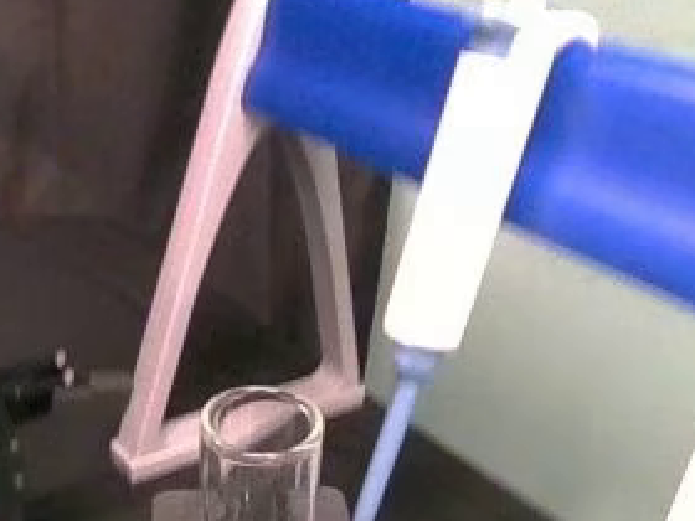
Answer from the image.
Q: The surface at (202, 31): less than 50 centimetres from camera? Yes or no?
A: No
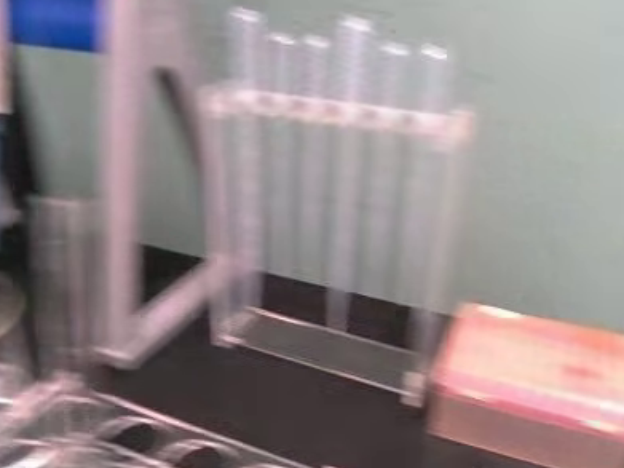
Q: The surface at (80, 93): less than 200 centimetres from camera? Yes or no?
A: Yes
